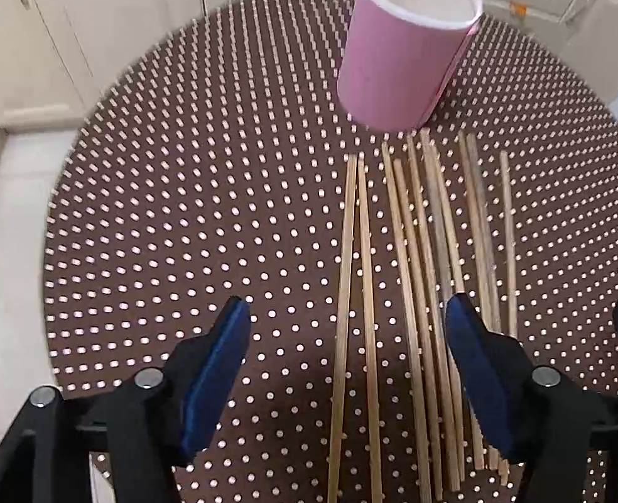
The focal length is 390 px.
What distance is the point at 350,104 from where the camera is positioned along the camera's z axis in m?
0.272

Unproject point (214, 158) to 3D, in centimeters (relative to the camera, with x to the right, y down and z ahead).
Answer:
(-6.7, -6.4, 26.1)

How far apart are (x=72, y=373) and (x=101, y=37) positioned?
2.628 ft

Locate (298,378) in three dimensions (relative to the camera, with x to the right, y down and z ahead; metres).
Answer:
(-0.007, 0.075, 0.219)

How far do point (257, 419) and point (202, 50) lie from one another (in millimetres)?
288

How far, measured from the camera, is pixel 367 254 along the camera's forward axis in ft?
0.803

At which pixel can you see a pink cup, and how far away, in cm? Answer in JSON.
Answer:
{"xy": [409, 45], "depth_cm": 19.7}

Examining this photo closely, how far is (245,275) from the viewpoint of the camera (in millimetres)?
237

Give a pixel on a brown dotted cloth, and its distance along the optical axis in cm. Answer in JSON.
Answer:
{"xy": [195, 218], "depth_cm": 24.6}

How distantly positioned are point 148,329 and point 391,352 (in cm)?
14.8

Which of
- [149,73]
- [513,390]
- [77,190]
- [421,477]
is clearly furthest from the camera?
[149,73]

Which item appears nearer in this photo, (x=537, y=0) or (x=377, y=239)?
(x=377, y=239)

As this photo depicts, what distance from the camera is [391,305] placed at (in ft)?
0.781

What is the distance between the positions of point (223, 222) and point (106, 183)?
9.5cm

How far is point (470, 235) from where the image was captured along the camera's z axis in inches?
10.02

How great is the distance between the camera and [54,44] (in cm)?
67.8

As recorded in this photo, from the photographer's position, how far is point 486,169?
274 mm

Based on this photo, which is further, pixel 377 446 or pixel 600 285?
pixel 600 285

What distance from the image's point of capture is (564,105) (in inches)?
12.12
